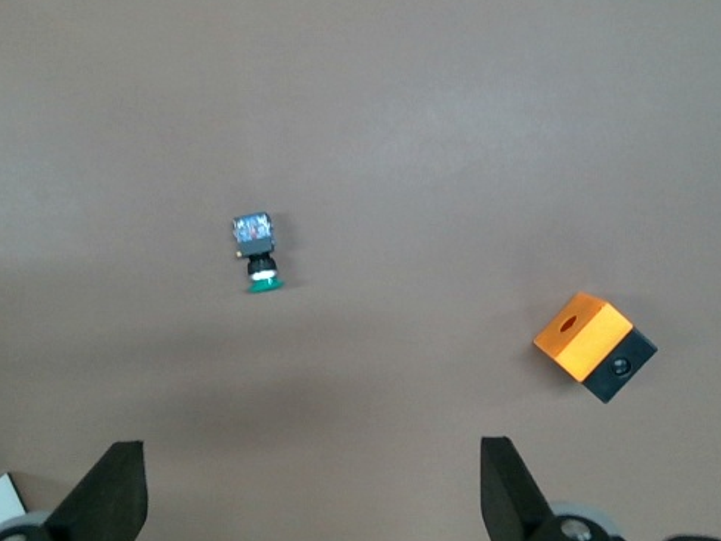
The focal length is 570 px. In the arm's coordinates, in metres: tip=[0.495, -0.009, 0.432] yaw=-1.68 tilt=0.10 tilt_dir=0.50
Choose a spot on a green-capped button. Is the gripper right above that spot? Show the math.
Green-capped button: at (261, 251)
Where the gripper would land: (361, 283)
Error right in the image ≈ -0.099 m
Error up in the image ≈ 0.036 m
Image right, in the arm's axes = (cos(yaw), sin(yaw)) = (cos(-1.68), sin(-1.68)) = (-0.109, -0.994)
Image up, in the arm's axes = (-sin(yaw), cos(yaw)) = (0.994, -0.109)
Move = error right · image right + error up · image up = -0.099 · (-0.109, -0.994) + 0.036 · (0.994, -0.109) = (0.047, 0.094) m
Target = tip + move = (0.495, -0.009) + (0.047, 0.094) = (0.542, 0.085) m
Distance to move = √(0.047² + 0.094²) = 0.105 m
Lined up (within 0.02 m)? 0.105 ≥ 0.02, so no
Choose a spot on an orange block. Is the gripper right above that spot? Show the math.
Orange block: at (596, 348)
Where the gripper would land: (361, 283)
Error right in the image ≈ 0.218 m
Error up in the image ≈ -0.055 m
Image right, in the arm's axes = (cos(yaw), sin(yaw)) = (cos(-1.68), sin(-1.68)) = (-0.109, -0.994)
Image up, in the arm's axes = (-sin(yaw), cos(yaw)) = (0.994, -0.109)
Move = error right · image right + error up · image up = 0.218 · (-0.109, -0.994) + (-0.055) · (0.994, -0.109) = (-0.078, -0.211) m
Target = tip + move = (0.495, -0.009) + (-0.078, -0.211) = (0.417, -0.220) m
Distance to move = √((-0.078)² + (-0.211)²) = 0.225 m
Lined up (within 0.02 m)? 0.225 ≥ 0.02, so no
